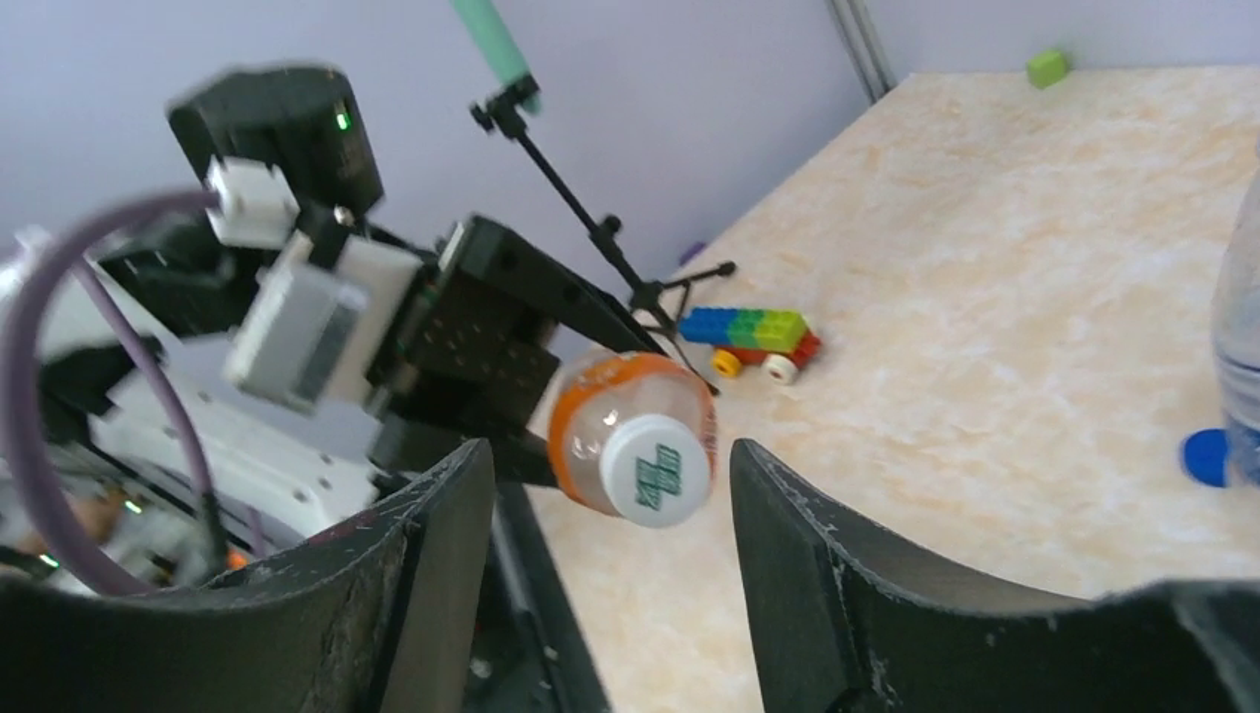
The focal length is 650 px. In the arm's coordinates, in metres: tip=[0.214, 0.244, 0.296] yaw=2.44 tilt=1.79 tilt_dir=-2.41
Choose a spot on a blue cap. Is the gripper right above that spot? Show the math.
Blue cap: at (1205, 449)
Spot straight below the gripper: below the image
Offset right in the image: about 0.200 m
Offset up in the image: about 0.135 m
Image right, in the arm's axes = (cos(yaw), sin(yaw)) = (cos(2.44), sin(2.44)) = (-0.764, 0.645)
Image up, in the arm's axes = (-sin(yaw), cos(yaw)) = (-0.645, -0.764)
Move = offset right * image right + offset up * image up = 0.200 * (-0.764, 0.645) + 0.135 * (-0.645, -0.764) = (-0.240, 0.026) m
New position = tip + move = (0.214, 0.244) + (-0.240, 0.026) = (-0.026, 0.270) m
Distance to move = sqrt((-0.240)^2 + 0.026^2) = 0.241 m
Lined up (within 0.02 m)? 0.241 >= 0.02, so no
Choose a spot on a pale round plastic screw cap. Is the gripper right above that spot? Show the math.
Pale round plastic screw cap: at (654, 459)
Spot straight below the gripper: below the image
Offset right in the image: about -0.001 m
Offset up in the image: about 0.019 m
Image right, in the arm's axes = (cos(yaw), sin(yaw)) = (cos(2.44), sin(2.44)) = (-0.764, 0.645)
Image up, in the arm's axes = (-sin(yaw), cos(yaw)) = (-0.645, -0.764)
Move = offset right * image right + offset up * image up = -0.001 * (-0.764, 0.645) + 0.019 * (-0.645, -0.764) = (-0.011, -0.015) m
New position = tip + move = (0.214, 0.244) + (-0.011, -0.015) = (0.203, 0.229) m
Distance to move = sqrt((-0.011)^2 + (-0.015)^2) = 0.019 m
Lined up (within 0.02 m)? 0.019 < 0.02, so yes
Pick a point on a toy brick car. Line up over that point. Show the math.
Toy brick car: at (758, 337)
Spot straight below the gripper: below the image
Offset right in the image: about -0.001 m
Offset up in the image: about 0.359 m
Image right, in the arm's axes = (cos(yaw), sin(yaw)) = (cos(2.44), sin(2.44)) = (-0.764, 0.645)
Image up, in the arm's axes = (-sin(yaw), cos(yaw)) = (-0.645, -0.764)
Move = offset right * image right + offset up * image up = -0.001 * (-0.764, 0.645) + 0.359 * (-0.645, -0.764) = (-0.231, -0.275) m
New position = tip + move = (0.214, 0.244) + (-0.231, -0.275) = (-0.017, -0.031) m
Distance to move = sqrt((-0.231)^2 + (-0.275)^2) = 0.359 m
Lined up already (within 0.02 m)? 0.359 >= 0.02, so no
